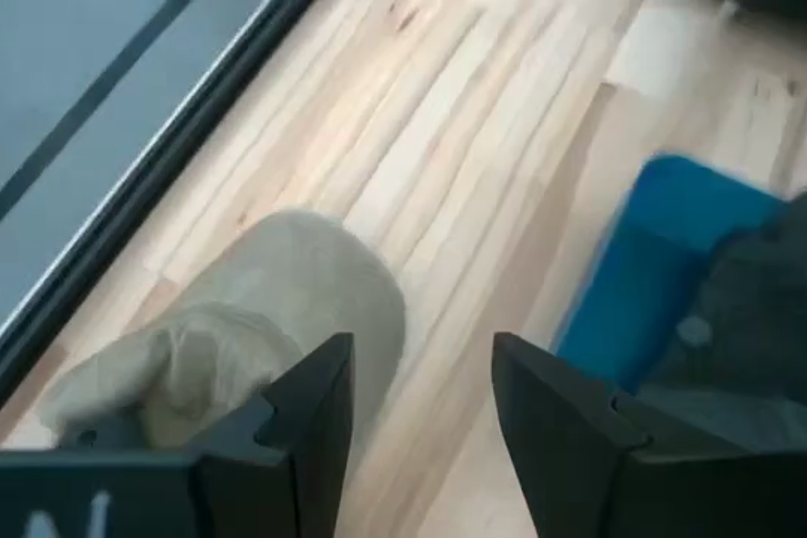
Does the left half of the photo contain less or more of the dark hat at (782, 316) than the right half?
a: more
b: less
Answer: b
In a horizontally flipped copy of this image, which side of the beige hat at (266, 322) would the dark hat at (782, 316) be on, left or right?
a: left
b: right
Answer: a
